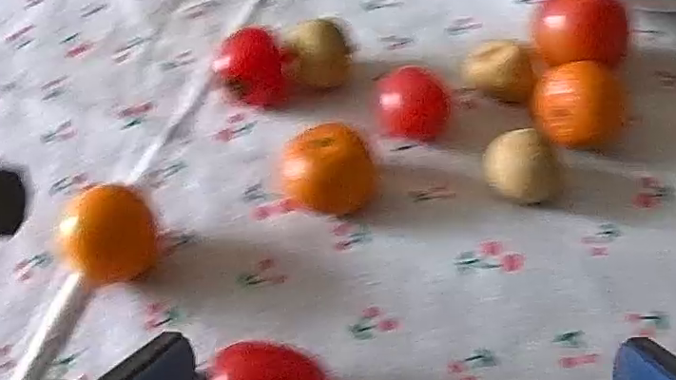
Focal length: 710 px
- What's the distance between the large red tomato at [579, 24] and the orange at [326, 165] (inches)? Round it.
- around 4 in
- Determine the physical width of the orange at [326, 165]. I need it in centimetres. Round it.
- around 3 cm
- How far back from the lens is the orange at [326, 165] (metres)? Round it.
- around 0.23 m
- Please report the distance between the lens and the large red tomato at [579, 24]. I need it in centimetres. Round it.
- around 26 cm
